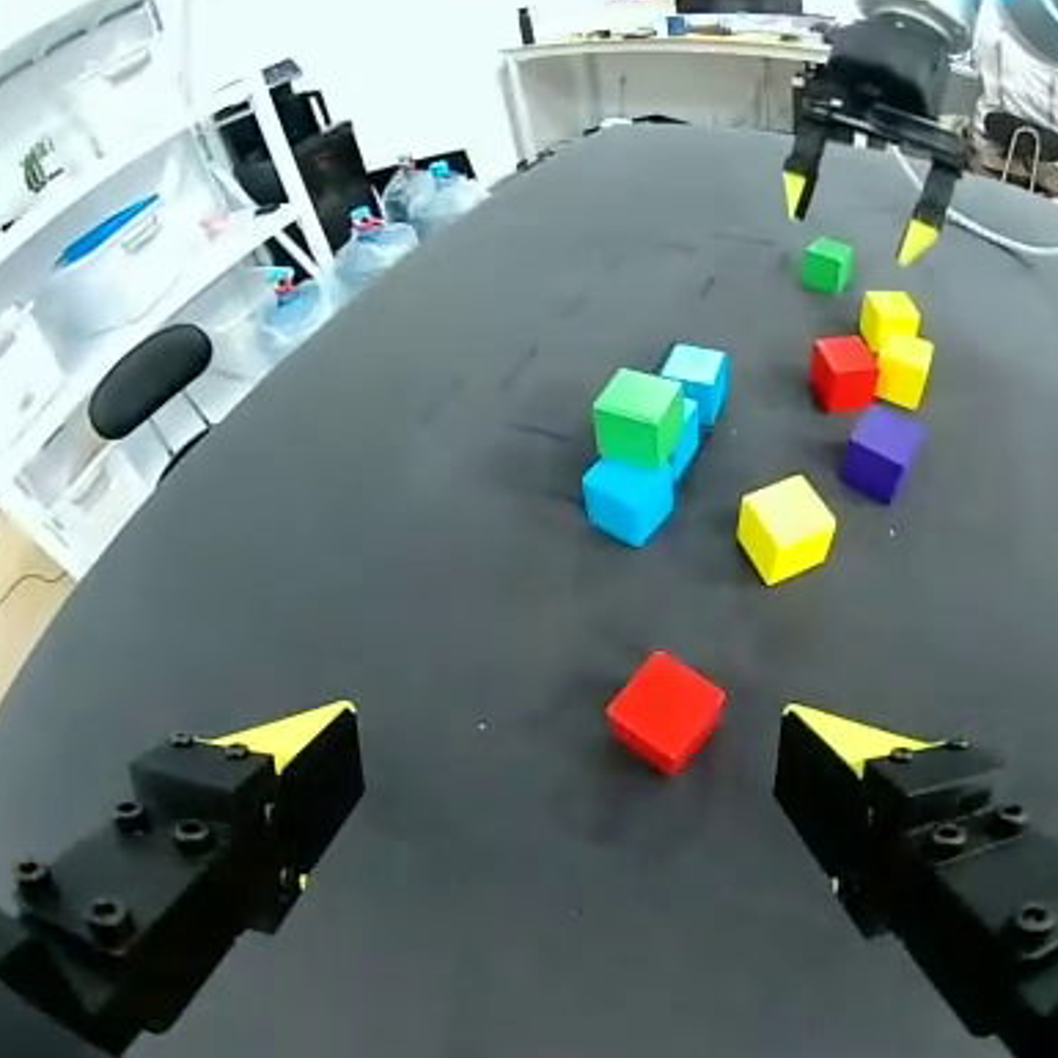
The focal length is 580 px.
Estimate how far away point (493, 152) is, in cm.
267.3
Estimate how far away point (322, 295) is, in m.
1.372
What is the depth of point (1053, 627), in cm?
19.3
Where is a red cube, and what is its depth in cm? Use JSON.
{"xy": [663, 715], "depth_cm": 18.4}
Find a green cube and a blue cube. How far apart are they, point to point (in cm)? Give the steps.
Green cube: pixel (638, 408), depth: about 23.7 cm
Blue cube: pixel (627, 496), depth: about 24.5 cm
Gap in the image plane: about 3.7 cm
Depth gap = 24.5 - 23.7 = 0.8 cm
Straight-line distance = sqrt(gap in the image plane^2 + depth gap^2) = sqrt(3.7^2 + 0.8^2) = 3.8 cm
